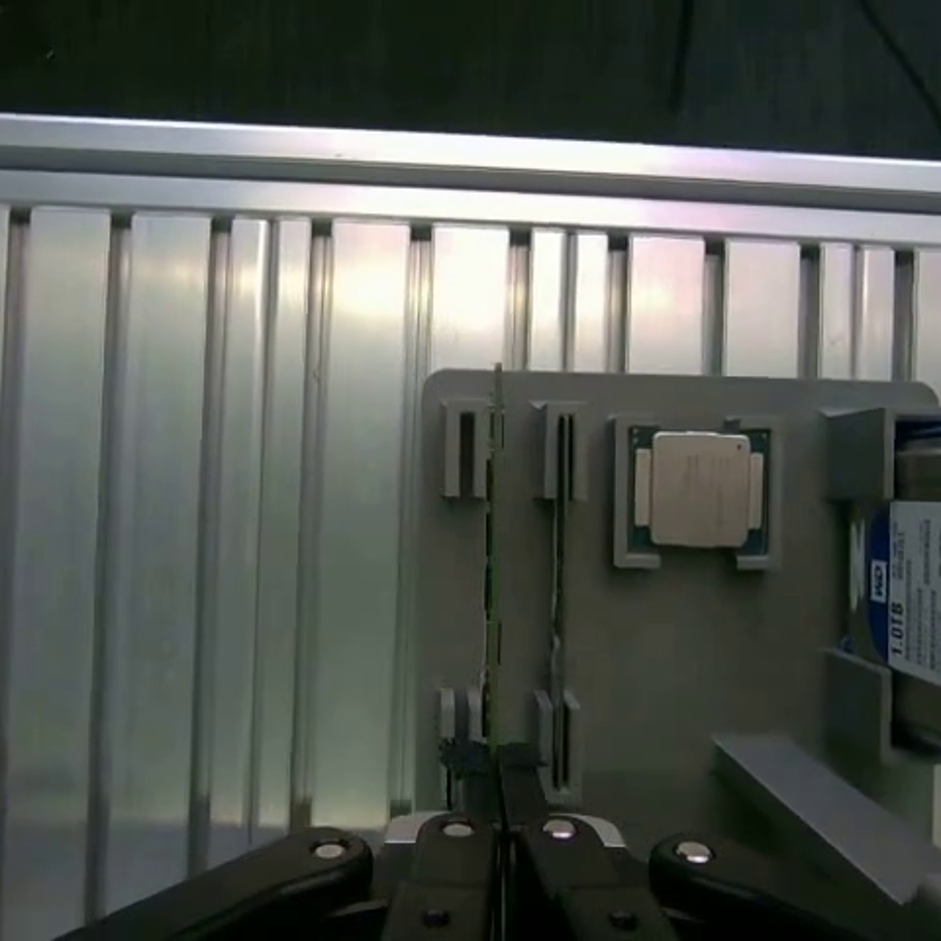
Input: Is the square silver processor narrower than a width of 30 mm? (Y/N)
Output: N
Input: Would moving the square silver processor left or right bring it to the horizontal centre of the image?
Output: left
